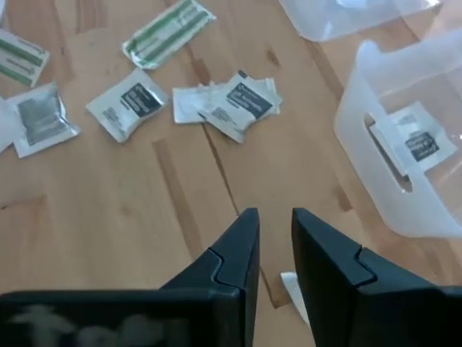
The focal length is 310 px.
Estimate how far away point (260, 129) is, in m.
0.268
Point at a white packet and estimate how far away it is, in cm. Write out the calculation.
Position in the image: (133, 101)
Edges: (103, 126), (153, 81)
Apparent size = sqrt((153 - 103)^2 + (126 - 81)^2) = 67 px
Actual size: about 5.7 cm
Distance = focal length * actual size / apparent size = 310 * 5.7 / 67 = 26.4 cm
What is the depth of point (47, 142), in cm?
25.1
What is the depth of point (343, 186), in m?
0.256
